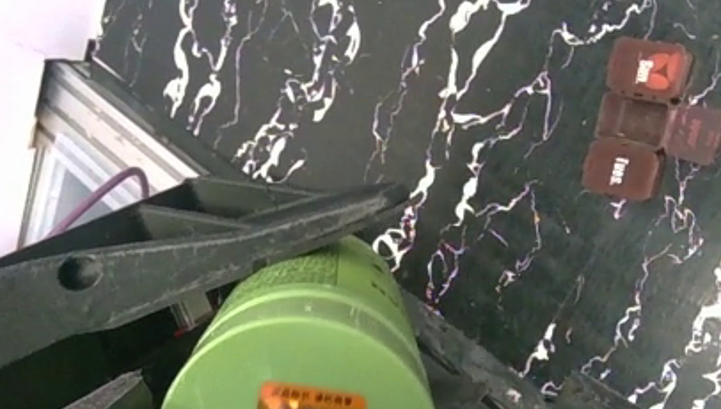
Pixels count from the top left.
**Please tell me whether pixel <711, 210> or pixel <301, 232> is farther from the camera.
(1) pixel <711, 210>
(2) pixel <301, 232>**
1

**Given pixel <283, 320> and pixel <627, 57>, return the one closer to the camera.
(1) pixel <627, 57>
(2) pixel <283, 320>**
2

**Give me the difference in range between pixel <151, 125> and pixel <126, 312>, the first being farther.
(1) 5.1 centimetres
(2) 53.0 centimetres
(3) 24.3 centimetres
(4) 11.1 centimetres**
2

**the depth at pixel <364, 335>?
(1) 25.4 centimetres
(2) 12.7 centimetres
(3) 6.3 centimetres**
2

